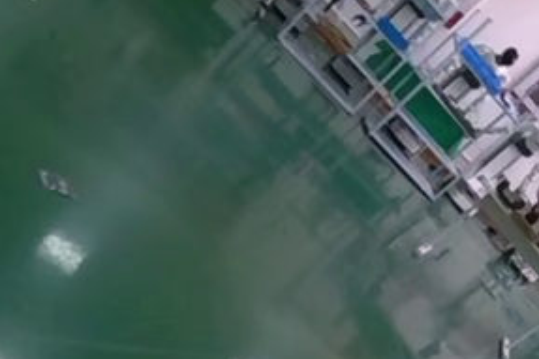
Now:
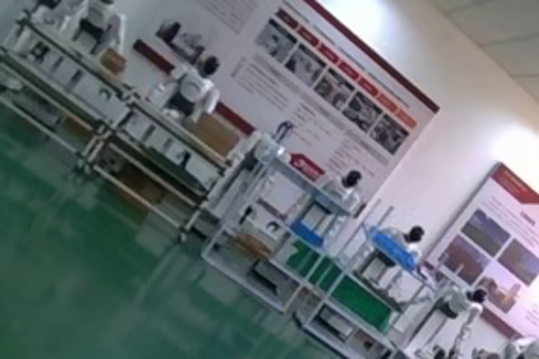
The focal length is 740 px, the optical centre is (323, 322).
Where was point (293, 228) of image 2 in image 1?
[381, 25]
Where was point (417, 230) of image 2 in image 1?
[511, 52]
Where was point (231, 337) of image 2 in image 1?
[296, 131]
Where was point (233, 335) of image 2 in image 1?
[298, 129]
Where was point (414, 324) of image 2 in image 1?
[485, 154]
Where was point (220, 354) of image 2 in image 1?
[277, 138]
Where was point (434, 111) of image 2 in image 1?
out of view
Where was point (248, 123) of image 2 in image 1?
out of view
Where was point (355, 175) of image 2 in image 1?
out of view
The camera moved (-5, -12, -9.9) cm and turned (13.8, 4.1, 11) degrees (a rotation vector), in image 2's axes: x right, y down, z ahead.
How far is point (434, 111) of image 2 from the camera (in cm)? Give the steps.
In image 1: out of view, so can't triangulate
Depth by eye ~ 810.2 cm
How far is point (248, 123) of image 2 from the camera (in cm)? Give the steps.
In image 1: out of view, so can't triangulate
Depth by eye ~ 783.1 cm
